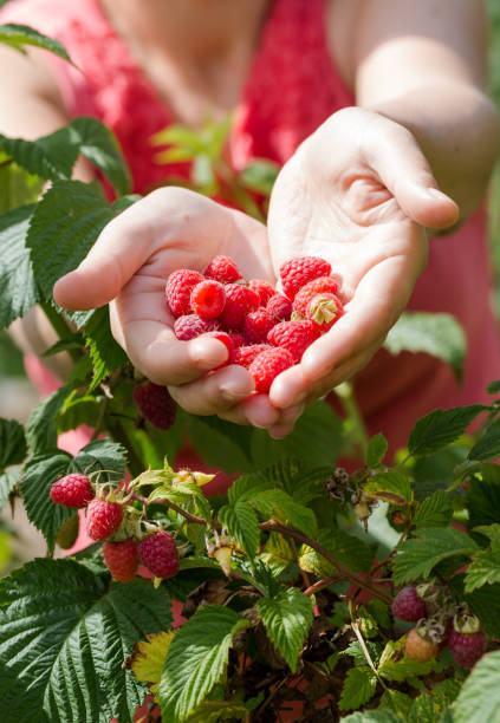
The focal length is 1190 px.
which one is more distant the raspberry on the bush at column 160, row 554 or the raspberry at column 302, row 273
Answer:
The raspberry, by depth.
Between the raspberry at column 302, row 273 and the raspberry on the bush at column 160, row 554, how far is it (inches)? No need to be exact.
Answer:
About 6 inches, straight-line.
